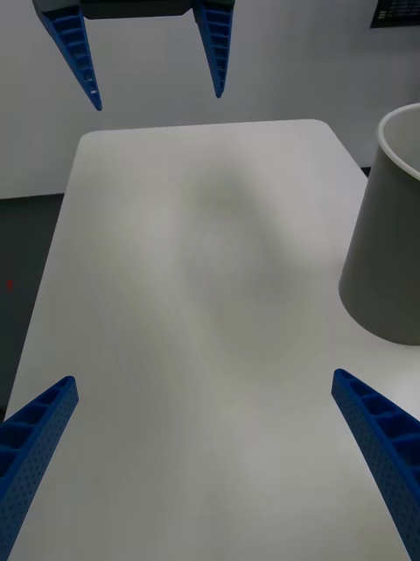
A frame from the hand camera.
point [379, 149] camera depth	0.336 metres
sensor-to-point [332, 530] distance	0.314 metres
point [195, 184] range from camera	0.676 metres
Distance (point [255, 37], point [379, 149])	1.427 metres
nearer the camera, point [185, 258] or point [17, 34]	Point [185, 258]
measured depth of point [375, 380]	0.410 metres
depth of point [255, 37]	1.437 metres
